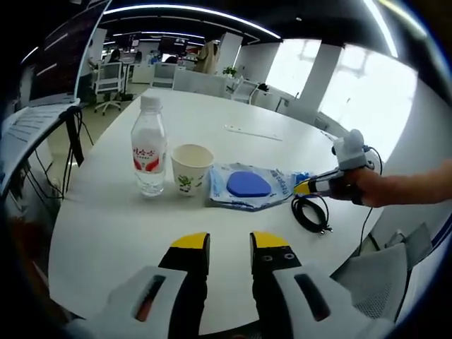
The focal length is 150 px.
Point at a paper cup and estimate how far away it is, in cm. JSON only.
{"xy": [192, 160], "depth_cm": 27.7}
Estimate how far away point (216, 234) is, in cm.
23.3
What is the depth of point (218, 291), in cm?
15.7
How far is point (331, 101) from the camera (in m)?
2.228
